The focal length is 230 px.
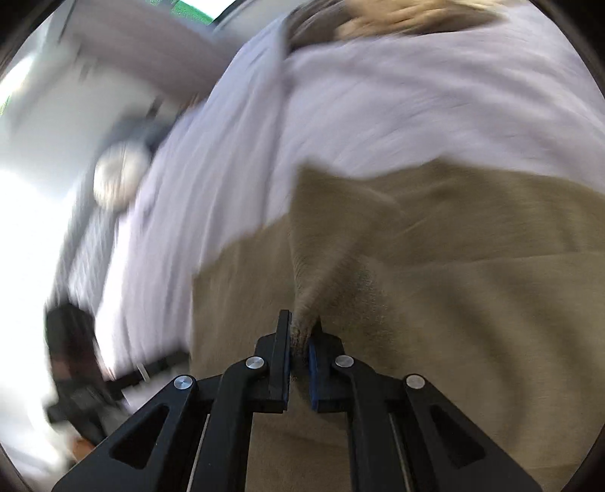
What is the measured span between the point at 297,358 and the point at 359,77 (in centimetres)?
30.4

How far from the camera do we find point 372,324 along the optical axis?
0.14 metres

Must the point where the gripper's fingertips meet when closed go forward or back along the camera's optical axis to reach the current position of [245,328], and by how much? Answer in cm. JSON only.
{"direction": "forward", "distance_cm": 8.2}

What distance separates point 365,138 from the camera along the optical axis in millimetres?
195

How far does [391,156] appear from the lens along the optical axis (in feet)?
0.56

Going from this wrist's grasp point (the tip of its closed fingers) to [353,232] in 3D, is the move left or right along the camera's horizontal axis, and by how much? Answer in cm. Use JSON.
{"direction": "right", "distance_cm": 3.7}

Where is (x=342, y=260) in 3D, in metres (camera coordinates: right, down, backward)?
(0.029, 0.001, -0.142)

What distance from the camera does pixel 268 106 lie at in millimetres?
349

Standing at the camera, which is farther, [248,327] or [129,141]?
[129,141]

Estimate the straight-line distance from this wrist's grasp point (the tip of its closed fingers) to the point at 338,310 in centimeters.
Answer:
2.6

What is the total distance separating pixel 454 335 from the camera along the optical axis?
11.0cm

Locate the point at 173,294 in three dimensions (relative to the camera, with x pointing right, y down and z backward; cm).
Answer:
(-20.8, 6.1, -35.5)

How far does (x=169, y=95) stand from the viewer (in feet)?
4.73

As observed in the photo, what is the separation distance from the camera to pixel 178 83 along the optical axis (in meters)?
1.34

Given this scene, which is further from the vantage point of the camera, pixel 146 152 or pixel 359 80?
pixel 146 152

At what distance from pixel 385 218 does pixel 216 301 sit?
0.645ft

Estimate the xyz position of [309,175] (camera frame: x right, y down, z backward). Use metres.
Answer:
(0.011, -0.065, -0.174)

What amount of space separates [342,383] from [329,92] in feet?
1.08

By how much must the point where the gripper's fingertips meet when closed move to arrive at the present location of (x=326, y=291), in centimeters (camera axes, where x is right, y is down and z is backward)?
(1.7, -1.8, -0.4)

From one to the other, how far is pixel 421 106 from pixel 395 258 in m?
0.15

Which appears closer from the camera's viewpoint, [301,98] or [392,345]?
[392,345]

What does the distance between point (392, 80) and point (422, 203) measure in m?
0.16

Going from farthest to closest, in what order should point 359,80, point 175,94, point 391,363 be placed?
point 175,94
point 359,80
point 391,363

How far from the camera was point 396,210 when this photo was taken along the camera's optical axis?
0.506 feet

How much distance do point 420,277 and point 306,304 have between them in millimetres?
77

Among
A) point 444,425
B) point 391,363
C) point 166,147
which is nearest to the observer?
point 444,425

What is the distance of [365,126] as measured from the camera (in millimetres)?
200
